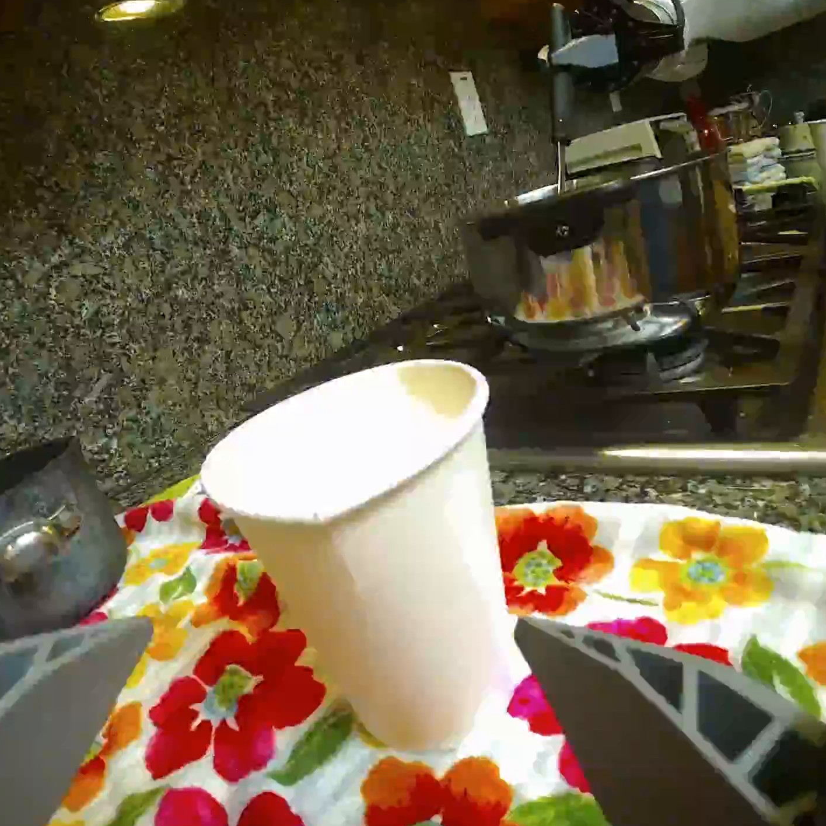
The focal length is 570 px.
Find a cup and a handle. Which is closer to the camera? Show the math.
Cup: at (365, 584), depth ≈ 13.8 cm
Handle: at (38, 539), depth ≈ 30.9 cm
Depths: 13.8 < 30.9
Closer to the camera: cup
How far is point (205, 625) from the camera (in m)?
0.288
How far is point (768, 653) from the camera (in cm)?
16.0
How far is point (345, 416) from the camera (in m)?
0.198
